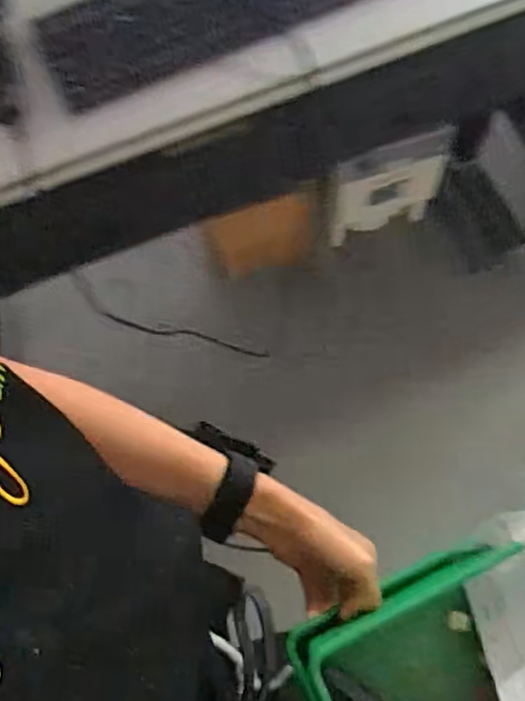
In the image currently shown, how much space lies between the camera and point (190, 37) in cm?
74.9

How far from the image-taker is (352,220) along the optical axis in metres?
1.555

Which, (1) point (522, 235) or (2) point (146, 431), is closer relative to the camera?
(2) point (146, 431)

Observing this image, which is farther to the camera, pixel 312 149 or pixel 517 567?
pixel 312 149

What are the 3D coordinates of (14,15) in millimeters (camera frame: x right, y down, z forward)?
(-265, -358, 704)

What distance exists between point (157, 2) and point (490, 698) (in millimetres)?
747

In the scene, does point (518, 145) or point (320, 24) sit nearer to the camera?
point (320, 24)

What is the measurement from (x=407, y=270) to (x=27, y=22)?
110.1 cm

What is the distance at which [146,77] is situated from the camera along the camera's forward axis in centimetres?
74.1

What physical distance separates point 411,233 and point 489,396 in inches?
16.56

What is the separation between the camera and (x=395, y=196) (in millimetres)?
1526

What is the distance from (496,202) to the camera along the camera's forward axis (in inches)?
60.03

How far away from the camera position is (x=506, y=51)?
0.810 meters

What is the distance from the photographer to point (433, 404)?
1524 millimetres

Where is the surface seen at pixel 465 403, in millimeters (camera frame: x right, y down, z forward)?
(449, 118, 1496)

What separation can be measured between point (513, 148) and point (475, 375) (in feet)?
1.617

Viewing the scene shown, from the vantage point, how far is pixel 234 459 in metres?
0.489

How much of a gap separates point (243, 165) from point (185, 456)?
46.3cm

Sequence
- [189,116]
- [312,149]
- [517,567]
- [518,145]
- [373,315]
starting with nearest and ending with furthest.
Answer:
[517,567] → [189,116] → [312,149] → [518,145] → [373,315]

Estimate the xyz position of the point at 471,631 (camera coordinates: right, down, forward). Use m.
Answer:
(0.153, 0.206, 0.498)

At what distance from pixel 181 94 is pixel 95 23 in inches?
4.96

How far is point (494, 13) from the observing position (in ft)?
2.433

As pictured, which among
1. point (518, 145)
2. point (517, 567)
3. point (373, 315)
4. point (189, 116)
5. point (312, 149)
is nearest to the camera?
point (517, 567)
